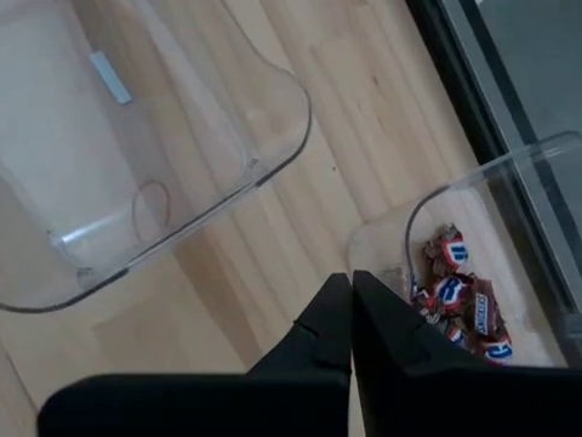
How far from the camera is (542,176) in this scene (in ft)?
1.193

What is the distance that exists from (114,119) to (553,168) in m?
0.379

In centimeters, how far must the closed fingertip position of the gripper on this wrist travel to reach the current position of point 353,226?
21.1

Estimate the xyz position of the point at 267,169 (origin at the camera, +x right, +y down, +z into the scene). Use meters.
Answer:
(-0.018, -0.037, 0.303)

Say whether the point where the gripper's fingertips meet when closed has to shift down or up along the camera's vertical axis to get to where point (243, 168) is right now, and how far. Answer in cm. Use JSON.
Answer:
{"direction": "up", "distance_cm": 5.7}

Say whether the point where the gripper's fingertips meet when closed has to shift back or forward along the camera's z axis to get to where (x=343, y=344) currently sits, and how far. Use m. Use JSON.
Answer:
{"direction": "back", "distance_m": 0.042}

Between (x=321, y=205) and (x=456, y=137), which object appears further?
(x=456, y=137)

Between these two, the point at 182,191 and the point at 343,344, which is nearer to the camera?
the point at 343,344

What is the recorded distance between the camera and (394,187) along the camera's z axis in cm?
33.0

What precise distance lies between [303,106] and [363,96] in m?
0.054

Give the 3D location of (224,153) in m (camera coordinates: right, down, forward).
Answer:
(-0.049, -0.048, 0.296)

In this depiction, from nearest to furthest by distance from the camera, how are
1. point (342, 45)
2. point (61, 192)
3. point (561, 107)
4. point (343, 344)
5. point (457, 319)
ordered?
1. point (343, 344)
2. point (61, 192)
3. point (457, 319)
4. point (342, 45)
5. point (561, 107)

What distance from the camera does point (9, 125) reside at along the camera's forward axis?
0.261m

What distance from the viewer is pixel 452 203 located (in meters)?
0.342

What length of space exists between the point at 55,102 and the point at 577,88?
1.815m

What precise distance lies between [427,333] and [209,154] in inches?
9.78

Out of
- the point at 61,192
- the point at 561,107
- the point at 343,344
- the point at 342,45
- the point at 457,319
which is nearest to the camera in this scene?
the point at 343,344

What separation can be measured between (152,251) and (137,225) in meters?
0.021

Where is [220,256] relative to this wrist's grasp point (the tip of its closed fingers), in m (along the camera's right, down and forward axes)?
(-0.065, 0.008, 0.178)

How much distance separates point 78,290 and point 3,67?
155 millimetres

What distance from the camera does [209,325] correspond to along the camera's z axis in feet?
0.918

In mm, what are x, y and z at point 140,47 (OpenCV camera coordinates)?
(-109, -123, 288)

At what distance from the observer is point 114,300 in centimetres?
26.6

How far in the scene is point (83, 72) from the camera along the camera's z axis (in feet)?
0.906

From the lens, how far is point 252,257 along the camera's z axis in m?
0.293

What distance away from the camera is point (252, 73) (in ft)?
1.012
